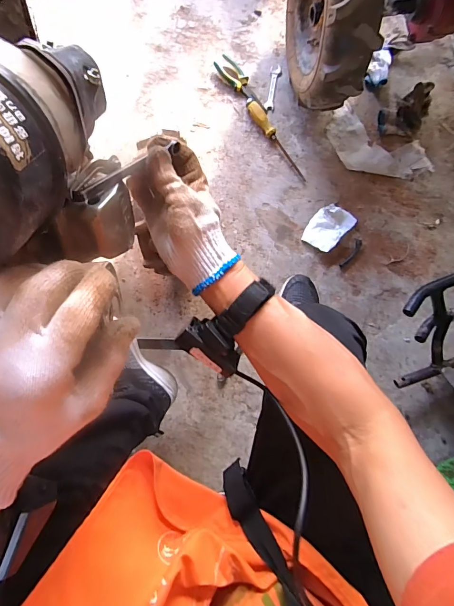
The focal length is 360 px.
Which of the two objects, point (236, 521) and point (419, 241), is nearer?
point (236, 521)

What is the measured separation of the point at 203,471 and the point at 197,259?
0.768m

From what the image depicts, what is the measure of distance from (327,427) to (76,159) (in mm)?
325

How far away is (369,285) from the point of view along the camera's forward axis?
41.24 inches

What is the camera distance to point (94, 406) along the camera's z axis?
265mm

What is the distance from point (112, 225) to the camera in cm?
34.7

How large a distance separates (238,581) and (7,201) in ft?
1.696

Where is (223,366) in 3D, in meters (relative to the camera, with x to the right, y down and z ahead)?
(-0.006, 0.065, 0.402)

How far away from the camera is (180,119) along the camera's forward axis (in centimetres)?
99.2

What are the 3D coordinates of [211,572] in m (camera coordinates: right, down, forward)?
(-0.022, 0.314, 0.473)

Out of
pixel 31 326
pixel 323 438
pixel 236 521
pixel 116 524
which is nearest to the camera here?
pixel 31 326

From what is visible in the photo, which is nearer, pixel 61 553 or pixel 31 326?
pixel 31 326

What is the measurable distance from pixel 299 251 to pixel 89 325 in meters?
0.854

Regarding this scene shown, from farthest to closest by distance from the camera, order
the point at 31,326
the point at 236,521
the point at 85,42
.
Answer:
the point at 85,42 → the point at 236,521 → the point at 31,326

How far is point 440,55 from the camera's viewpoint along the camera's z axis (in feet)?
3.530

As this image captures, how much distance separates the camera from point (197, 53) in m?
0.999

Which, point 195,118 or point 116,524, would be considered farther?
point 195,118

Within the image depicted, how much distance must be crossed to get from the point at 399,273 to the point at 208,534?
2.877ft

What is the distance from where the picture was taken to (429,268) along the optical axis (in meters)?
1.085

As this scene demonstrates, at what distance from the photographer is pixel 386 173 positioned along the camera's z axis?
40.95 inches

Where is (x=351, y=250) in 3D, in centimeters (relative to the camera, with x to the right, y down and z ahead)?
(35.3, -16.0, 103.3)

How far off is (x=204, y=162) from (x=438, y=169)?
2.345 ft

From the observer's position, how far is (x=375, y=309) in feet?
3.459
